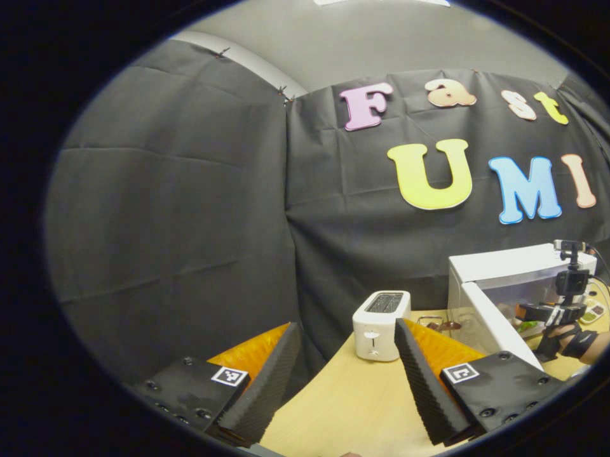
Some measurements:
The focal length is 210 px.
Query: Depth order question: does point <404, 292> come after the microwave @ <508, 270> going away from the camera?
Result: yes
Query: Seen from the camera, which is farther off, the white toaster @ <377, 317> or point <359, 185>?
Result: Point <359, 185> is more distant.
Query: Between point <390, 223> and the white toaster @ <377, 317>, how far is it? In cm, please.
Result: roughly 44.8 centimetres
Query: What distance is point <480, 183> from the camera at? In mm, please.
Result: Looks like 555 millimetres.
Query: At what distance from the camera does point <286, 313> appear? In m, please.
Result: 0.819 metres.
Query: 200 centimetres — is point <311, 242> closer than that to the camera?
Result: yes
